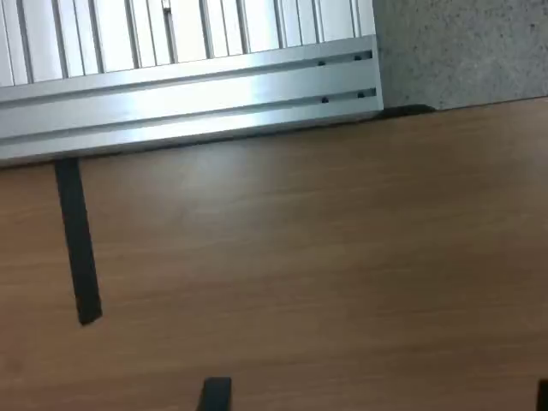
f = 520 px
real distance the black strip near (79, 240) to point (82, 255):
1.5 cm.
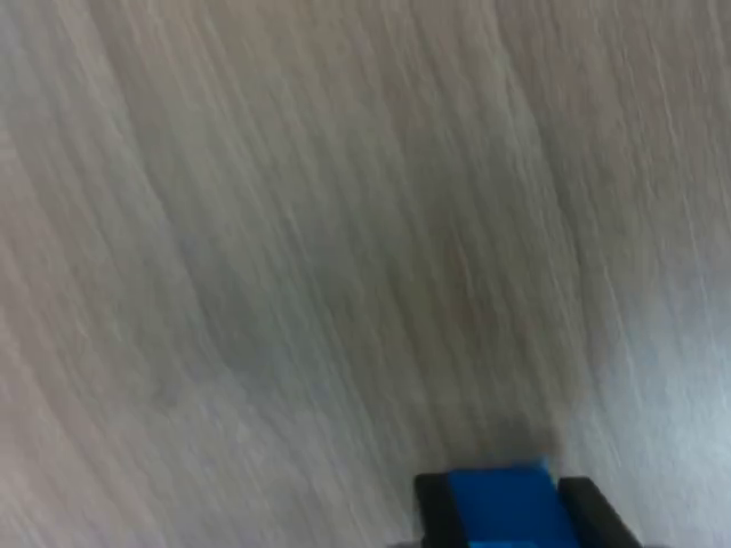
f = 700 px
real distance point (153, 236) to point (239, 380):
4.0 cm.
